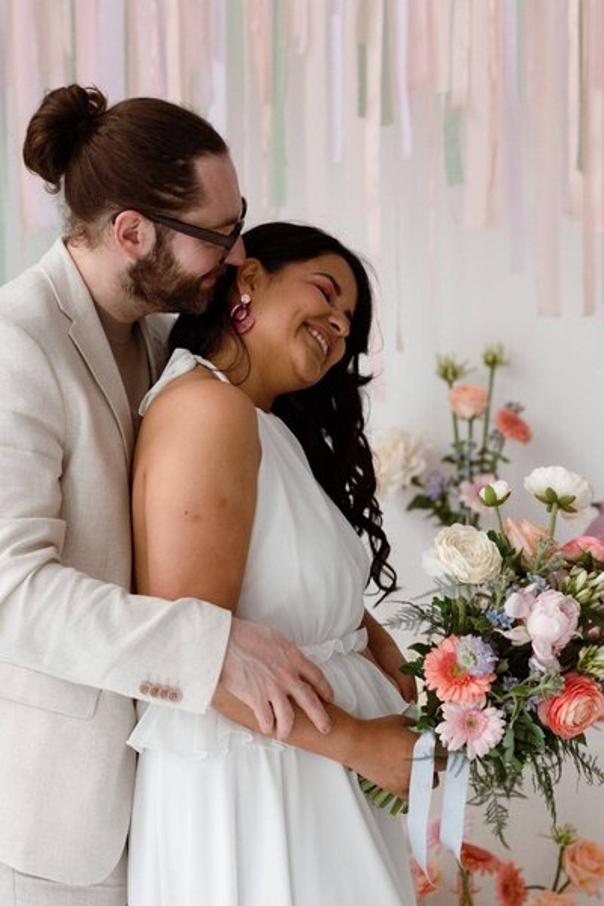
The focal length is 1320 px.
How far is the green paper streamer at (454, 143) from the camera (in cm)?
334.0
